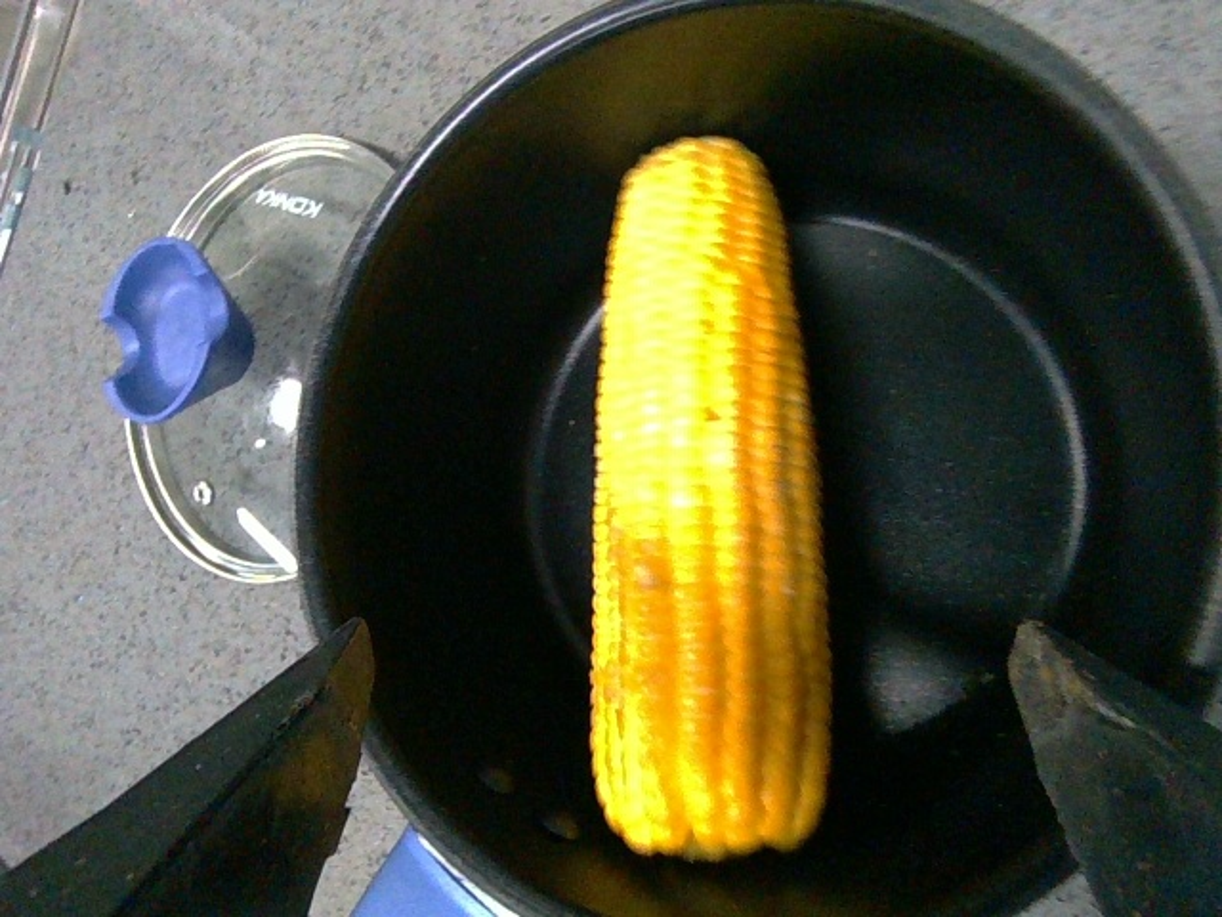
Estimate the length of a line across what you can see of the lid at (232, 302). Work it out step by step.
Physical size ≈ 16.7 cm
Endpoints: (175, 543), (271, 142)
Size in the image = √((271 - 175)² + (543 - 142)²) = 412 px
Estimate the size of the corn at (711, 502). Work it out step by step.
Physical size ≈ 15.5 cm
Endpoints: (711, 138), (711, 858)
Size in the image = 858 - 138 = 720 px
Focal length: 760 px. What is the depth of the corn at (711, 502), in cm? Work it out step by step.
Depth = focal length × physical size / size in the image = 760 × 15.5 / 720 = 16.4 cm
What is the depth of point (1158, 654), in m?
0.12
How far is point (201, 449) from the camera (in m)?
0.31
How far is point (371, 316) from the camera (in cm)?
17.5
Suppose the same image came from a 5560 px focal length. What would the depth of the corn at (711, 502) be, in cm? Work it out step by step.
Depth = focal length × physical size / size in the image = 5560 × 15.5 / 720 = 119.7 cm
